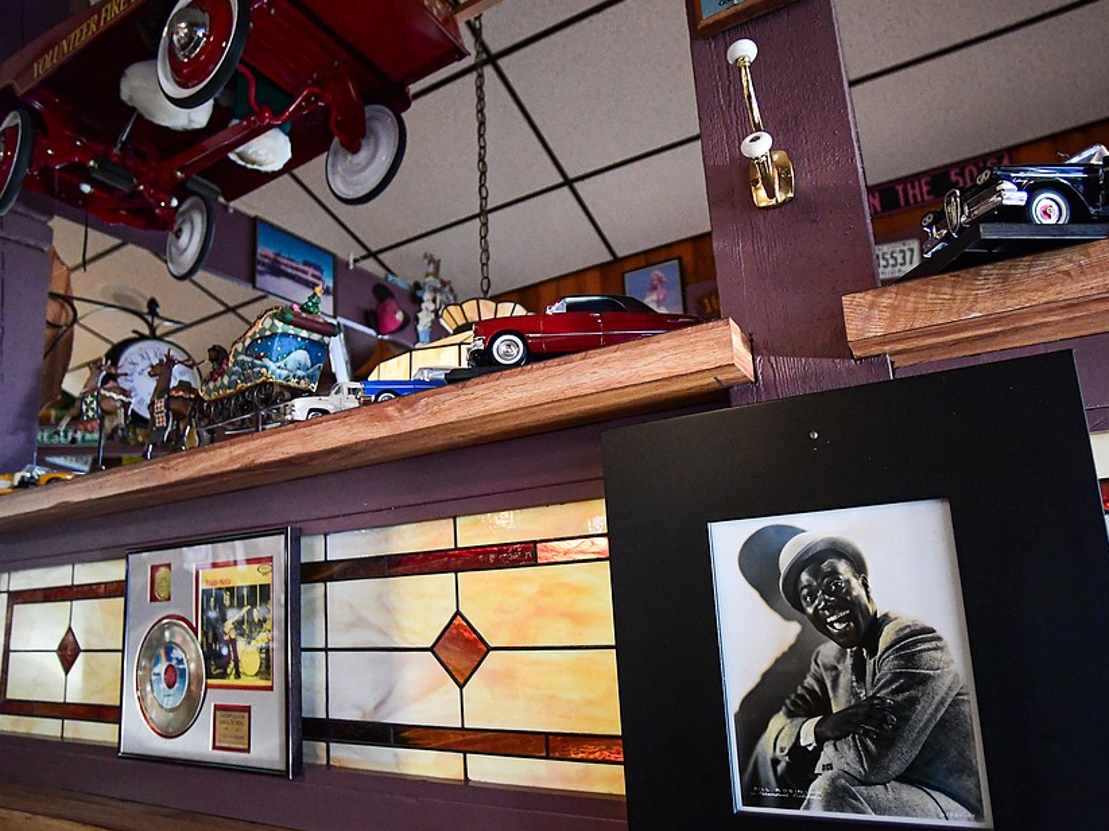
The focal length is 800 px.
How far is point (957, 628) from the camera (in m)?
0.625
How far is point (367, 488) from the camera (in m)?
1.047
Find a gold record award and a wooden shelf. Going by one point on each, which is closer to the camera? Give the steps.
Gold record award: at (170, 678), depth ≈ 117.5 cm
Wooden shelf: at (391, 434), depth ≈ 86.3 cm
Comparison: 86.3 < 117.5
Closer to the camera: wooden shelf
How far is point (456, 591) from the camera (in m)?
0.977
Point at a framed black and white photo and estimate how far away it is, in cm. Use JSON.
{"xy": [888, 679], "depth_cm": 64.3}
